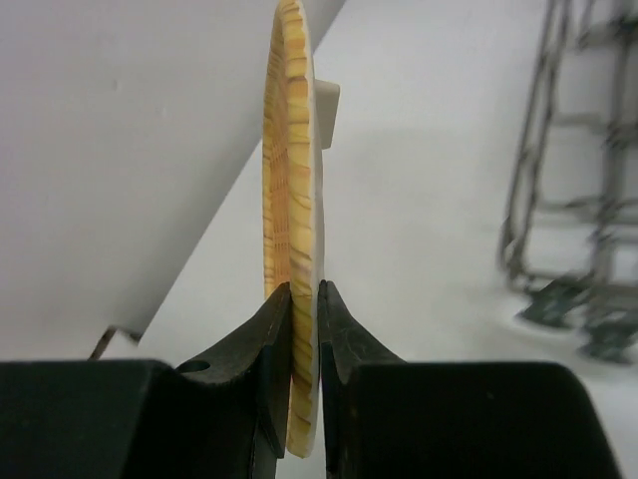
How far does pixel [241, 150] lie from the point of view of this shot in meters? No need to be exact.
About 0.61 m.

Give me the depth of pixel [568, 231]. Answer in meters. No need to be exact.
About 0.30 m.

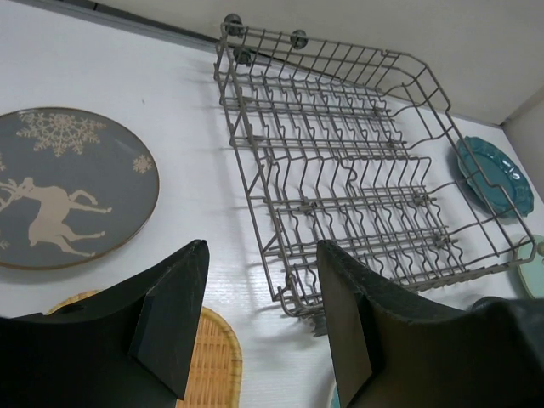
How far does pixel [227, 229] lie from the point of view of this shot in meters? No need to be exact.
About 0.44 m.

Give me the depth of pixel [103, 246]. Answer in meters. No need to be exact.
About 0.35 m.

